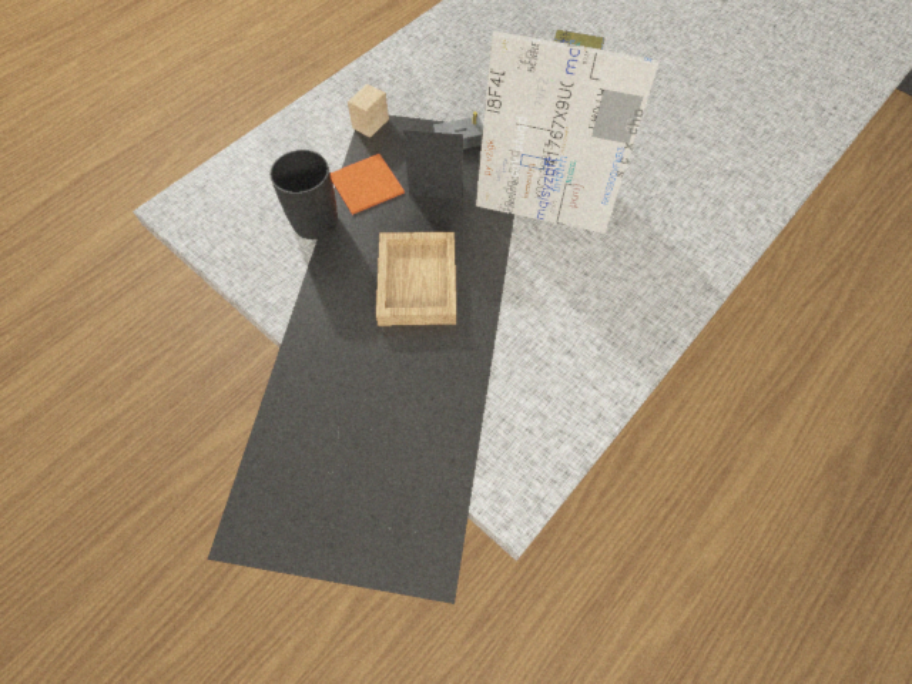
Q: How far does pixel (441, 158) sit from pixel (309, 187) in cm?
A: 16.1 cm
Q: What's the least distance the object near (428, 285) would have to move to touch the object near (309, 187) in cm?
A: 5.9 cm
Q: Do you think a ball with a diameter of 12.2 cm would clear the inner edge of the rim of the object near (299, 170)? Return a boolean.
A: false
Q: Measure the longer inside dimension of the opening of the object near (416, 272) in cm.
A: 9.2 cm
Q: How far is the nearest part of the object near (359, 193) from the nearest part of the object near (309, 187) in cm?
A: 1.6 cm
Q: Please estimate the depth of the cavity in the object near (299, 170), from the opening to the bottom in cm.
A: 8.2 cm
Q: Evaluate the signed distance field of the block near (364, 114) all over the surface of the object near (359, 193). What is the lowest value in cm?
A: 3.5 cm
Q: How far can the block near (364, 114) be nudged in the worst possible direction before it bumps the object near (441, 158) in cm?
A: 9.4 cm
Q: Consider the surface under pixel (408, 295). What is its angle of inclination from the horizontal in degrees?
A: 0°
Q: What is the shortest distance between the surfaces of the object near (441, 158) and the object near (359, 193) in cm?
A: 0.7 cm
